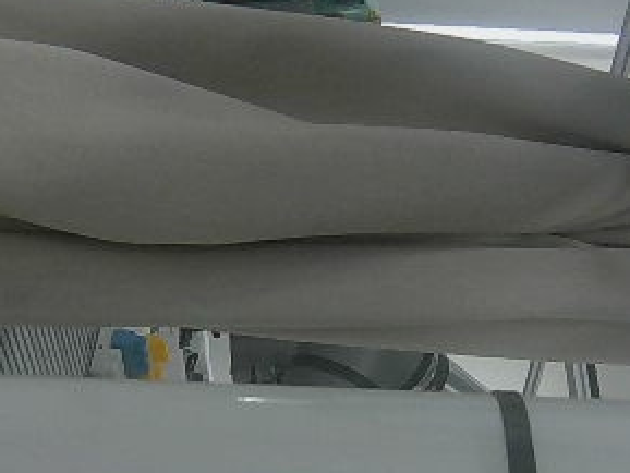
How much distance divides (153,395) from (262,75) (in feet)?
1.349

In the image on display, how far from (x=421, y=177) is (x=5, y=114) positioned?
0.835 feet

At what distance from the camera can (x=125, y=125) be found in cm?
61.4

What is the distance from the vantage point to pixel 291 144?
24.77 inches

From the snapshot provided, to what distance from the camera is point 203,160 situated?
61.4 cm

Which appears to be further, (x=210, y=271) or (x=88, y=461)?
(x=210, y=271)

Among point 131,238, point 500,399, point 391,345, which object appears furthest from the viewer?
point 391,345

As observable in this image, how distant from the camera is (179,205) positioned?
2.007ft

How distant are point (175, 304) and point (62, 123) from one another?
128 mm

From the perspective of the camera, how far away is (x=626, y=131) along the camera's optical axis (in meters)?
0.687

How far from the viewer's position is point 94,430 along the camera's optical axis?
0.922 feet

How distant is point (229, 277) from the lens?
63.5 cm

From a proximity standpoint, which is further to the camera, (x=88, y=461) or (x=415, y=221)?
(x=415, y=221)

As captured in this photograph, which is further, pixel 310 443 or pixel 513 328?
pixel 513 328

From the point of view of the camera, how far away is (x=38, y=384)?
30.6 cm

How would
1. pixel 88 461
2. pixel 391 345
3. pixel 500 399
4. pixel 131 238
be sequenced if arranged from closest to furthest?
pixel 88 461 → pixel 500 399 → pixel 131 238 → pixel 391 345

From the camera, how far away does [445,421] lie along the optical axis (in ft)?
0.937

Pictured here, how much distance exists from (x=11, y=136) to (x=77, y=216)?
59 mm

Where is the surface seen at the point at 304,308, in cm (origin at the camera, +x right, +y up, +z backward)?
(-0.7, -4.6, -63.3)

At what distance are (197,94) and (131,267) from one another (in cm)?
11.8

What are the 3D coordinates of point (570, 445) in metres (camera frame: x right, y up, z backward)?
(0.071, -0.059, -0.277)

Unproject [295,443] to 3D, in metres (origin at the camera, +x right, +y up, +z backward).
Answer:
(-0.005, -0.058, -0.276)

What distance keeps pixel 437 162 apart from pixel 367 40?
102 mm
